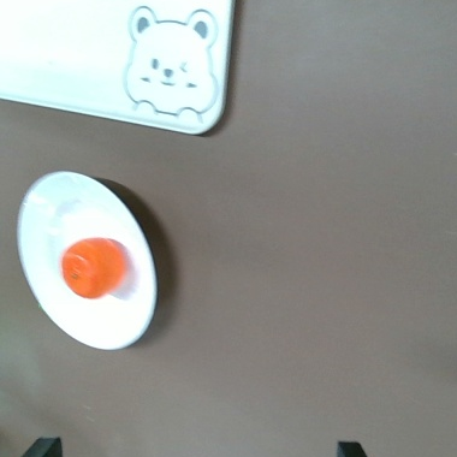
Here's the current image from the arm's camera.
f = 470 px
For a person standing where the camera is and facing the same way, which hand, right or left, is nearer to the plate near [48, 220]?
A: left
B: right
Answer: A: left
To bring the orange near [93, 266] to the middle of the view, should the viewport pan left or right?
A: left
B: right
Answer: A: left
